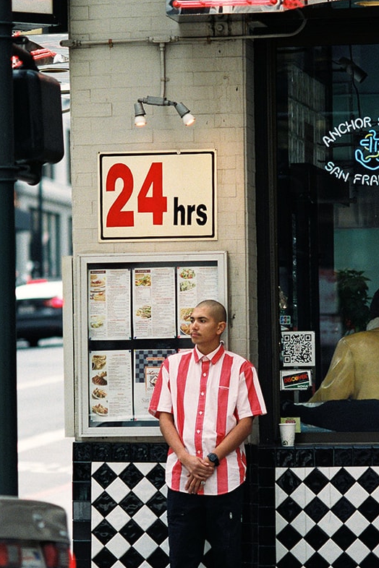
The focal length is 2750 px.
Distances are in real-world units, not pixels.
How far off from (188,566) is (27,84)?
14.1 feet

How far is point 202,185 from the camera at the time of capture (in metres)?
18.0

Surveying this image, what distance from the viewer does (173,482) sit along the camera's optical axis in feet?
55.4

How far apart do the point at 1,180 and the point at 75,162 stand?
5049 mm

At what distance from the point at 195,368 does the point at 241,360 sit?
0.95 ft

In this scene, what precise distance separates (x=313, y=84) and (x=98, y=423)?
2696 millimetres

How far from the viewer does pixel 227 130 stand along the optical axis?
58.9 ft

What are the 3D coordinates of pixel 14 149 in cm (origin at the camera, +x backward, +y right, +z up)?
(-1352, -86, 66)

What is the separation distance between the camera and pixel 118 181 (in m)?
18.2

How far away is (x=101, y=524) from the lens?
17867 millimetres

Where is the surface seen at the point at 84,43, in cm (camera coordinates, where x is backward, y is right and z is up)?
(-1835, -70, 161)

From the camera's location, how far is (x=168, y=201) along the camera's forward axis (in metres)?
18.1

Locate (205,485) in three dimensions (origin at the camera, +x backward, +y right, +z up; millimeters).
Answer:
(-16734, 95, -1231)

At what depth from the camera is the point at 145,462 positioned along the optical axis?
17.9m

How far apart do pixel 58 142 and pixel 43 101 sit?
0.28 m

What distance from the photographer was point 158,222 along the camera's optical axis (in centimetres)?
1814

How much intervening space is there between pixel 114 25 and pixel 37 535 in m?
7.71

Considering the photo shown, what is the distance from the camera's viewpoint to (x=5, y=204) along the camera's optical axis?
43.6ft
